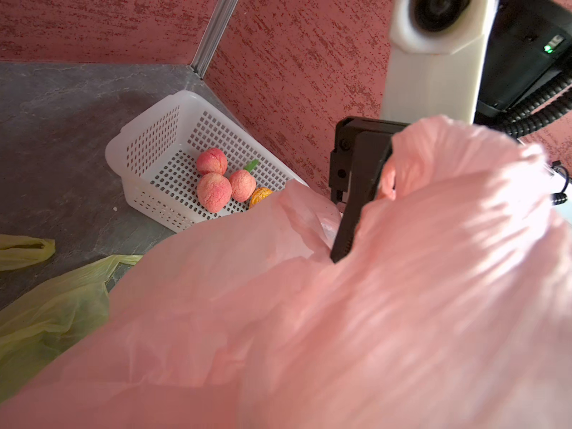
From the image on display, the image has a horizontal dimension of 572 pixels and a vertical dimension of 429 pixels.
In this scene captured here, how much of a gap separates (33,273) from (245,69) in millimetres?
685

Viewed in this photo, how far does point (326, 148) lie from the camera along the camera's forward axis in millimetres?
752

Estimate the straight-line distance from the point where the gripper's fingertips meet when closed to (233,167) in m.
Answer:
0.503

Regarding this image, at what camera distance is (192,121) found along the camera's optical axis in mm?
506

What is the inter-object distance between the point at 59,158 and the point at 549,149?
0.977 meters

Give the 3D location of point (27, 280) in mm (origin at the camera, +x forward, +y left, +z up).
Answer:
(281, 295, -71)

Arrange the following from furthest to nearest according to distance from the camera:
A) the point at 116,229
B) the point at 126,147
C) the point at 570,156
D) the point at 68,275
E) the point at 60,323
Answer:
1. the point at 570,156
2. the point at 116,229
3. the point at 126,147
4. the point at 68,275
5. the point at 60,323

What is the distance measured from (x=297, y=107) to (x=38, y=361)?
0.716 metres

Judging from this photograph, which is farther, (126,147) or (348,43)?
(348,43)

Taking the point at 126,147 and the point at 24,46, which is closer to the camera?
the point at 126,147

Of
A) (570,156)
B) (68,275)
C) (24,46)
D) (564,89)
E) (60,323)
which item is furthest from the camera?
(570,156)

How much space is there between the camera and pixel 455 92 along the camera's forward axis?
11.9cm

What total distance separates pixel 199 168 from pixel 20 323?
0.326 m

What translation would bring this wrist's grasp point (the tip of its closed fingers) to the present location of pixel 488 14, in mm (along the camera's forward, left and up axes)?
(-10, -72, 118)

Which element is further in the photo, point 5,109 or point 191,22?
point 191,22

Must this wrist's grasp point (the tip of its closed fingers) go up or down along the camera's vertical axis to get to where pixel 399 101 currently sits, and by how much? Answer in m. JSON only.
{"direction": "up", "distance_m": 0.111}

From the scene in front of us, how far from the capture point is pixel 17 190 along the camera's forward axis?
1.044 feet

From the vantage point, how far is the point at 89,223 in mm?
350

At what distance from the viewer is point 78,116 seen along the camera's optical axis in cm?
42.3

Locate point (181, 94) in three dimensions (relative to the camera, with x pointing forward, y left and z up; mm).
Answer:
(459, 196, 213)

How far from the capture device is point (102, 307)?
297mm

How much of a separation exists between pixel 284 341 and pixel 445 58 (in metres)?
0.131

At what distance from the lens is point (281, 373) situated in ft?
0.237

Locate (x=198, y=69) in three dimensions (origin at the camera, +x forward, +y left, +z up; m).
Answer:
(0.771, 0.276, 0.432)

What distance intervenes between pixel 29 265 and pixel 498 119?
0.471 metres

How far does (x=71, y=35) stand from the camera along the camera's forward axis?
0.450 metres

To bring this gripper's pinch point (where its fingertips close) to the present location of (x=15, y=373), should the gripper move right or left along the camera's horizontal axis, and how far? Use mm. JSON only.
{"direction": "left", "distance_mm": 254}
